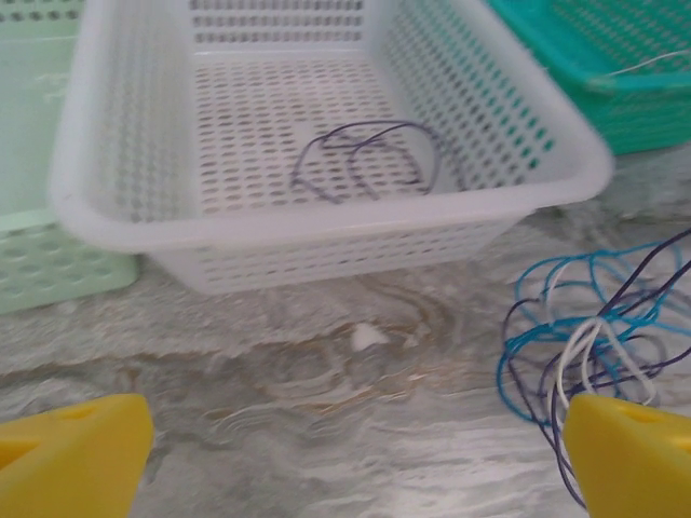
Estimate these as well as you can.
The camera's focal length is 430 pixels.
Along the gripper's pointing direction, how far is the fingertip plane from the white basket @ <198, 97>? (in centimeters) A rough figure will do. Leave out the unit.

32

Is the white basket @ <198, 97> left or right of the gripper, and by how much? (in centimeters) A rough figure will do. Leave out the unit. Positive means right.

-14

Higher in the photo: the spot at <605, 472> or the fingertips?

the fingertips

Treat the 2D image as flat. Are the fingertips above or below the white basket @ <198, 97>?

below

